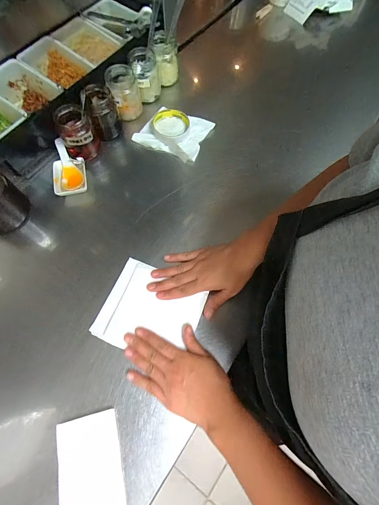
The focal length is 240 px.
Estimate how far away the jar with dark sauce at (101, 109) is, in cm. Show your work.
Opposite edges: (88, 85), (115, 139)
Actual size across the line of sight ~ 12.7 cm
Size in the image = sqrt((115 - 88)**2 + (139 - 85)**2) = 60 px
Depth = focal length * actual size / size in the image = 240 * 12.7 / 60 = 50.8 cm
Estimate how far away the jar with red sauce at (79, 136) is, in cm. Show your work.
Opposite edges: (63, 104), (90, 160)
Actual size across the line of sight ~ 12.3 cm
Size in the image = sqrt((90 - 63)**2 + (160 - 104)**2) = 62 px
Depth = focal length * actual size / size in the image = 240 * 12.3 / 62 = 47.6 cm
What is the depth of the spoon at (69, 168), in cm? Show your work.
Opposite edges: (59, 137), (69, 190)
Actual size across the line of sight ~ 10.5 cm
Size in the image = sqrt((69 - 59)**2 + (190 - 137)**2) = 54 px
Depth = focal length * actual size / size in the image = 240 * 10.5 / 54 = 46.7 cm
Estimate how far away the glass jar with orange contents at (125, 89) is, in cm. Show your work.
Opposite edges: (113, 64), (137, 118)
Actual size across the line of sight ~ 12.5 cm
Size in the image = sqrt((137 - 113)**2 + (118 - 64)**2) = 59 px
Depth = focal length * actual size / size in the image = 240 * 12.5 / 59 = 50.8 cm
